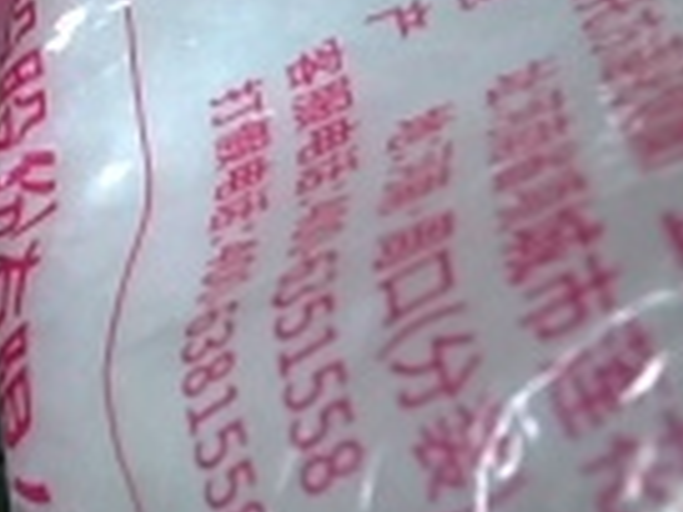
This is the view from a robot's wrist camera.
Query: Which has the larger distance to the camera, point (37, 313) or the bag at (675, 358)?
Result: Point (37, 313)
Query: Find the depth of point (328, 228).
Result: 7.1 cm
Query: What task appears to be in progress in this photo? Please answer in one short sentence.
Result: No clear task can be identified, as the view only shows a close-up of a printed surface.
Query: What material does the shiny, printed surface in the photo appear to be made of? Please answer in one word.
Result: Plastic
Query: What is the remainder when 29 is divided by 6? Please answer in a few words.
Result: The remainder is five.
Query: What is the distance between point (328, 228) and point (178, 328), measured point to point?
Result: 1.2 cm
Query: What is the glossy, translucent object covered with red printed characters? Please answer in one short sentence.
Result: It appears to be a printed packaging bag.
